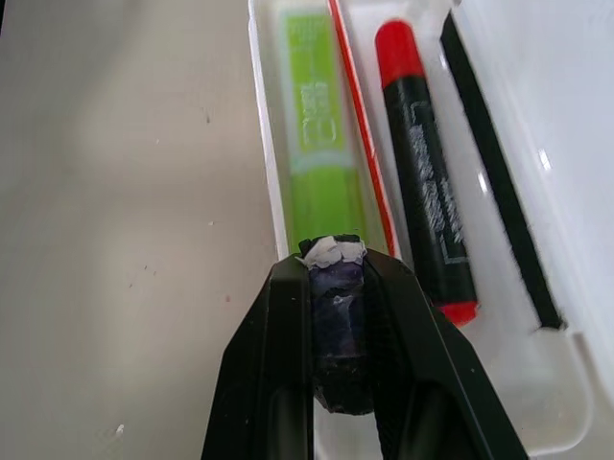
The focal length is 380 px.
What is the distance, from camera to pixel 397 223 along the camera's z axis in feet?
0.472

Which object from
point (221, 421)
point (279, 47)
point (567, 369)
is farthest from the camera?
point (279, 47)

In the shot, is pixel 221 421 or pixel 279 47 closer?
pixel 221 421

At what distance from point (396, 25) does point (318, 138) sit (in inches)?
2.59

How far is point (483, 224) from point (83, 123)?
0.566 ft

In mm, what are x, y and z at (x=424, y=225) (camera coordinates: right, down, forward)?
(44, -1, 136)

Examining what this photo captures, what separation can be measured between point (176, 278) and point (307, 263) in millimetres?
76

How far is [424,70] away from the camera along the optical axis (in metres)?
0.167

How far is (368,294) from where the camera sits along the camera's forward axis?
78mm

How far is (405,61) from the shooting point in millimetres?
154

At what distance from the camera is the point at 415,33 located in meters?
0.173

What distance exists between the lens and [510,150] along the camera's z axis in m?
0.147

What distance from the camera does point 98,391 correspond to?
13.1cm

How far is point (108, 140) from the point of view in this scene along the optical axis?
0.534 feet

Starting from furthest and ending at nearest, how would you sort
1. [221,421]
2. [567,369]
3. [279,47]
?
[279,47] > [567,369] > [221,421]

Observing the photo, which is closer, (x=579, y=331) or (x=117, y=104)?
(x=579, y=331)

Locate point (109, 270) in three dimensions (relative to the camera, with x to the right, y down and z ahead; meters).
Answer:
(-0.074, 0.016, 0.145)

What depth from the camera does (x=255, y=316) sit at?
2.68 inches

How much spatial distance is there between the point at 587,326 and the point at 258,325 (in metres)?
0.121

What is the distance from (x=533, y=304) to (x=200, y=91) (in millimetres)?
159

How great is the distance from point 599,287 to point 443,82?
0.100m

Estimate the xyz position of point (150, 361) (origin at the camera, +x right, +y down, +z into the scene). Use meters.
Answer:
(-0.054, 0.047, 0.134)
